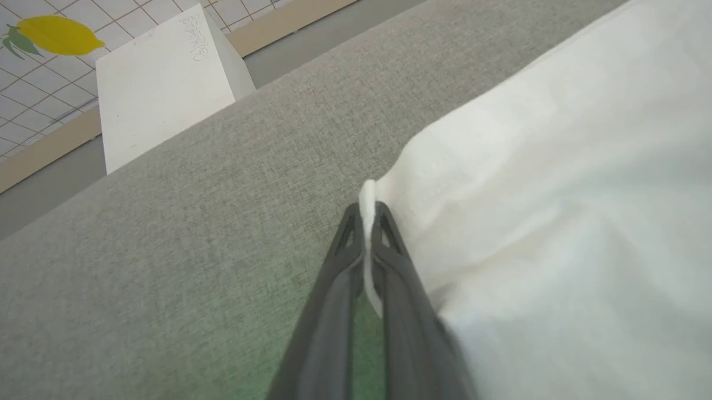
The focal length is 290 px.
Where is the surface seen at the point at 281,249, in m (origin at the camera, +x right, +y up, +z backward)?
(-0.025, -0.017, -0.097)

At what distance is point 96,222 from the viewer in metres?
0.122

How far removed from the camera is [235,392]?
0.276 ft

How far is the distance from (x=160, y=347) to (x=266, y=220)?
2.11 inches

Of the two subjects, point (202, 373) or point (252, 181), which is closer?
point (202, 373)

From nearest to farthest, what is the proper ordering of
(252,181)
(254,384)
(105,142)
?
(254,384) → (252,181) → (105,142)

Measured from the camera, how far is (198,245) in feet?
0.338

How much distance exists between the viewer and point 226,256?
99 millimetres

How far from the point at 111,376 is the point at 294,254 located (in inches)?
2.94

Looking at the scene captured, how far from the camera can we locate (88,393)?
0.093 meters

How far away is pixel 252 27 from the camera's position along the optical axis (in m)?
0.553

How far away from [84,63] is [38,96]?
11.5cm

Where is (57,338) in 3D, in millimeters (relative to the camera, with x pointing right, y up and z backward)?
(-113, -53, -103)

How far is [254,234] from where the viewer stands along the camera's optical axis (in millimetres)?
101

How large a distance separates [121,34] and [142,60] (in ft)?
0.212

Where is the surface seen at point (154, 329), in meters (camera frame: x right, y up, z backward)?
(-0.068, -0.044, -0.096)

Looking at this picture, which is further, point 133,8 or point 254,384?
point 133,8

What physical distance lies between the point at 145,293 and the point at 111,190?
60 millimetres

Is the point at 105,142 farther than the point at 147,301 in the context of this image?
Yes

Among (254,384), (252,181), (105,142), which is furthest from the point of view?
(105,142)

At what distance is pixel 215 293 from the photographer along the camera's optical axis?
0.095 meters

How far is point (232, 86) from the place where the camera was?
1.426 feet

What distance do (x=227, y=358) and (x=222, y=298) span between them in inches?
0.71
